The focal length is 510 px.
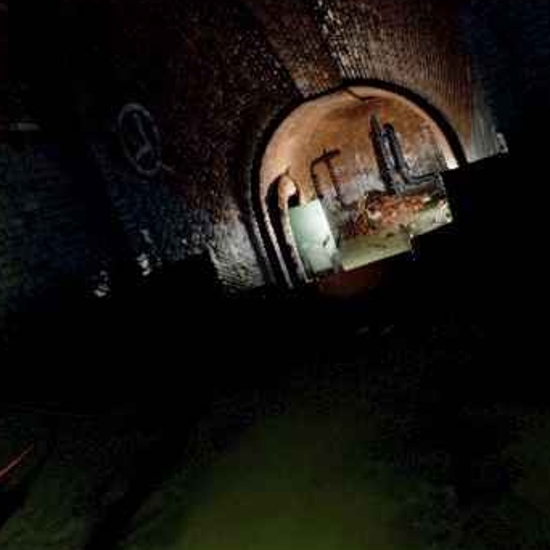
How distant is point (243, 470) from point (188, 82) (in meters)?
6.51

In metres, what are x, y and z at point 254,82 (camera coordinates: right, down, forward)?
(-0.29, -3.46, 8.97)

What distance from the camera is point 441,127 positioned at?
945 cm

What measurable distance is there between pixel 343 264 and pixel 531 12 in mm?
11139

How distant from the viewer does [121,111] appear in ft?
22.5

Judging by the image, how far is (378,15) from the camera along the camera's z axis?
291 inches

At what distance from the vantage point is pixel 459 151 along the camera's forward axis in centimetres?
951

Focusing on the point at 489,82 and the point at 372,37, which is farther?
the point at 372,37

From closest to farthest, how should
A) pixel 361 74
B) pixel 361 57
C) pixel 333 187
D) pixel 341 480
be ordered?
1. pixel 341 480
2. pixel 361 57
3. pixel 361 74
4. pixel 333 187

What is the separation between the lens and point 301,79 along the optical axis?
30.3 feet

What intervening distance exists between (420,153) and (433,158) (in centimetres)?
55

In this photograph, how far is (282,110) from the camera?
10.1 m

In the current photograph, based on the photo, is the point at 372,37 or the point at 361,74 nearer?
the point at 372,37

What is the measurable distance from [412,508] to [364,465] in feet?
1.34

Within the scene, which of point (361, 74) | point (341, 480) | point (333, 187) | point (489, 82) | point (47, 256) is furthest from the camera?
point (333, 187)

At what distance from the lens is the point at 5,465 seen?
11.6ft

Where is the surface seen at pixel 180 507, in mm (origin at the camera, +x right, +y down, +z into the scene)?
(-411, 1106, 2829)

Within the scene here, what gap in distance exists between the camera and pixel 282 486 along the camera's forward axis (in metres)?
2.60

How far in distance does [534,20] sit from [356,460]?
175 inches

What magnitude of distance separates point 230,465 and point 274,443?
25 cm

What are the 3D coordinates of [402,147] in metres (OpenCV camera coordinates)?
(5.07, -5.04, 18.97)

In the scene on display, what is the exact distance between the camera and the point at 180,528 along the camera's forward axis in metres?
2.66
